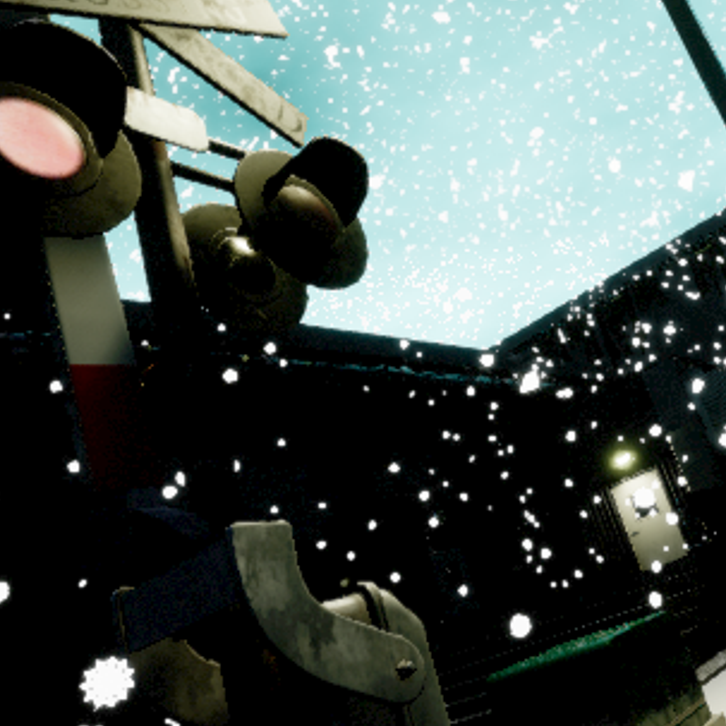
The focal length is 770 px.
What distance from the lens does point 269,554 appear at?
104 inches

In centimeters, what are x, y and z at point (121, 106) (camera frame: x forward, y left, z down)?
(299, 83, -93)

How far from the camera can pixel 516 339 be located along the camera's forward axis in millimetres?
41693

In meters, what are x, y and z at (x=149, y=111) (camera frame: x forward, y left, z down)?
(3.51, 0.86, -1.08)

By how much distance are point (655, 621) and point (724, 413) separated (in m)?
16.9

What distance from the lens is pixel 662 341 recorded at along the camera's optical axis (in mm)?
36530

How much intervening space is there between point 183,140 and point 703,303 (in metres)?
36.2

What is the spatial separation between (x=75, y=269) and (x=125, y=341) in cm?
32

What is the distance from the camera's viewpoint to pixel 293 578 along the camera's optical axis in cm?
266

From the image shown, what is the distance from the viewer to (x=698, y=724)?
20.8ft

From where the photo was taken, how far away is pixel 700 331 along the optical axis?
115ft

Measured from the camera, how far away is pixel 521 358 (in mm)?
29467

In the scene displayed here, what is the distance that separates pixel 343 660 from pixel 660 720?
15.1 ft

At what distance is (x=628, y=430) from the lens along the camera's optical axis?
67.7 feet

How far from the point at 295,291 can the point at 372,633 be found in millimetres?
2027

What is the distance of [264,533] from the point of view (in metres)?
2.67

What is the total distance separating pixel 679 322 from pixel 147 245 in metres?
36.7

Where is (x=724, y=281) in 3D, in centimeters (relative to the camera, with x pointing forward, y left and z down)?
(3436, -1762, -394)
